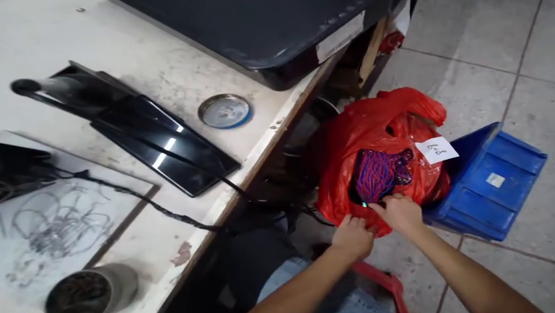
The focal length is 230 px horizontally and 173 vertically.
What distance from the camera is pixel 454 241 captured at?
0.749 metres

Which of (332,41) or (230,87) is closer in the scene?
(332,41)

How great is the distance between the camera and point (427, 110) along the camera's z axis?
472 mm

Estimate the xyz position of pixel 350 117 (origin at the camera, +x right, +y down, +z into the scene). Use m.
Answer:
(0.155, -0.111, 0.469)

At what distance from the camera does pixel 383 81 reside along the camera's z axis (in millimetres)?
1055

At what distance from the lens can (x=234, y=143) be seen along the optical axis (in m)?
0.331

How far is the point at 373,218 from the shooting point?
0.487 meters

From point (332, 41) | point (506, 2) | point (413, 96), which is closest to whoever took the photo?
point (332, 41)

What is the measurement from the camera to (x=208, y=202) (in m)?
0.313

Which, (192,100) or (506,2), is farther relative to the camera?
(506,2)

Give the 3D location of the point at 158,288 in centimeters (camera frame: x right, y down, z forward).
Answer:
(-12.2, 18.9, 29.4)

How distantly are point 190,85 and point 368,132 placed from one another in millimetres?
329

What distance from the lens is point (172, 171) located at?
1.070ft

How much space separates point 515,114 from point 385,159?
971 millimetres

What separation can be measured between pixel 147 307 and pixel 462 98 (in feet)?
4.340

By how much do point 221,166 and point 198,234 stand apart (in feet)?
0.348

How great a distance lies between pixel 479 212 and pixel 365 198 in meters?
0.264

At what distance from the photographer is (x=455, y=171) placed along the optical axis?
0.486 m

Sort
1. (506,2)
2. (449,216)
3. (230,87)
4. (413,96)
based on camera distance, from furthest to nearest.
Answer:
(506,2) > (413,96) > (449,216) > (230,87)

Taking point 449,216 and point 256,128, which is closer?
point 256,128

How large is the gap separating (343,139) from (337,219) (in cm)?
22.2

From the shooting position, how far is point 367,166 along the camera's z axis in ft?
1.604

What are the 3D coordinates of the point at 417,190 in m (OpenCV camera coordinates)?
(0.309, 0.102, 0.448)
